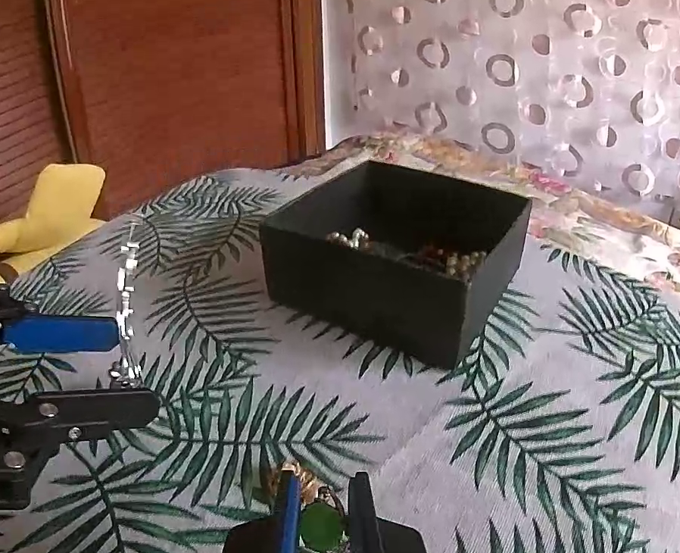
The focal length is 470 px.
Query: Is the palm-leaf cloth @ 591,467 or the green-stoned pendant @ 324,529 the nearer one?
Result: green-stoned pendant
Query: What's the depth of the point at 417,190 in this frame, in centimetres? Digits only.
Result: 33.5
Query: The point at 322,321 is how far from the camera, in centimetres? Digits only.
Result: 27.9
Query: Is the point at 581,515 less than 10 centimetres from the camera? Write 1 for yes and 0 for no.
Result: 0
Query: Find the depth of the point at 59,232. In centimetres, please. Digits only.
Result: 61.2
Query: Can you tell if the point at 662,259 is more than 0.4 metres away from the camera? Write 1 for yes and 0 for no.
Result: 1
